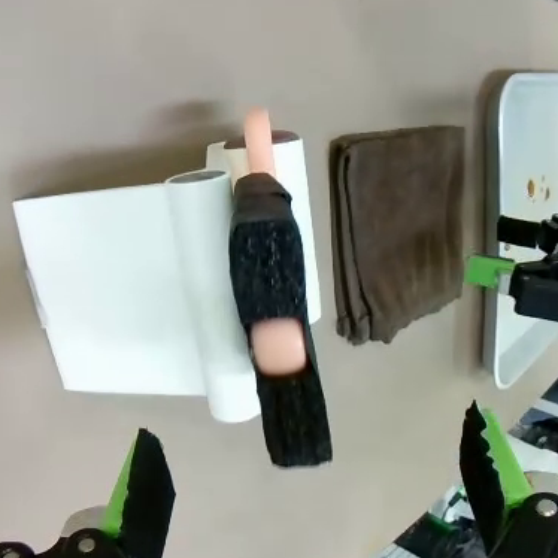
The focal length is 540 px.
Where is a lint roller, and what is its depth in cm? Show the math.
Position in the image: (264, 324)
Edges: (233, 295), (305, 284)
Size in pixels = √((305 - 233)² + (295 - 284)²) = 73 px
Actual size ≈ 2.0 cm
Depth = focal length · actual size / size in pixels = 540 · 2.0 / 73 = 14.8 cm
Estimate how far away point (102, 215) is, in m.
0.223
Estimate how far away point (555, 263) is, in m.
0.338
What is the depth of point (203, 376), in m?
0.234
